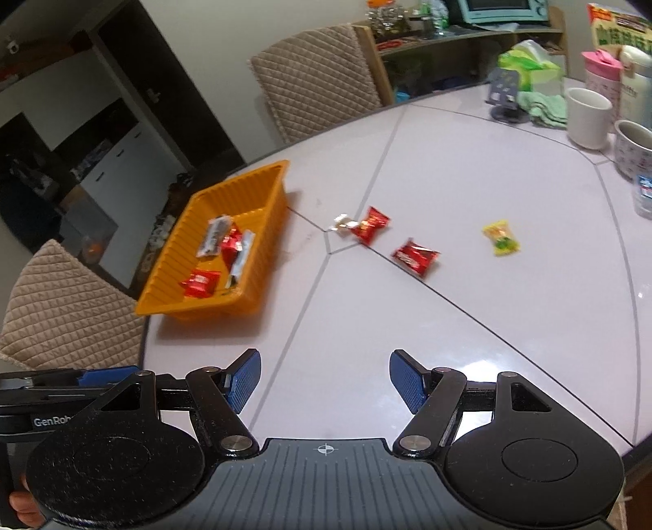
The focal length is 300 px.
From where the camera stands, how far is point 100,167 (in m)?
1.827

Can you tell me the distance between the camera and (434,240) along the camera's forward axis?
35.0 centimetres

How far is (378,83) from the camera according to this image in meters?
0.987

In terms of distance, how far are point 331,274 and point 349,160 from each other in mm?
261

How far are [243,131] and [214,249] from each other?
3.883ft

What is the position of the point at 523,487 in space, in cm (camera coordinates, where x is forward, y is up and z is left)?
(3.8, -3.8, -3.7)

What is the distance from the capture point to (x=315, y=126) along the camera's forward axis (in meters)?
1.165

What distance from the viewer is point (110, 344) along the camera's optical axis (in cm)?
84.4

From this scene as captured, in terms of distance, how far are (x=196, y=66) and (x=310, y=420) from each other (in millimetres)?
1512

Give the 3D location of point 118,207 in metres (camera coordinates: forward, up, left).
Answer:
(1.991, 0.604, 1.677)

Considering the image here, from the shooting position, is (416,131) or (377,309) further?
(416,131)

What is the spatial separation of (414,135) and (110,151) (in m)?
2.614

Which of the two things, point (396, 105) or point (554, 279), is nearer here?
point (554, 279)

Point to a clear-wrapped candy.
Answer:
(343, 222)

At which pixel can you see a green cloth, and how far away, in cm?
(544, 108), 37.2 cm

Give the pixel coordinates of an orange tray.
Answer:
[265,192]

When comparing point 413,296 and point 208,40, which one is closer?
point 413,296

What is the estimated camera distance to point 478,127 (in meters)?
0.453

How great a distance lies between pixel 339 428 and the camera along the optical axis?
265 mm

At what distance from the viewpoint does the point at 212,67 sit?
108.6 centimetres

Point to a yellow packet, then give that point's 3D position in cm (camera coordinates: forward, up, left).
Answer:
(501, 237), at (29.8, 4.9, -19.7)
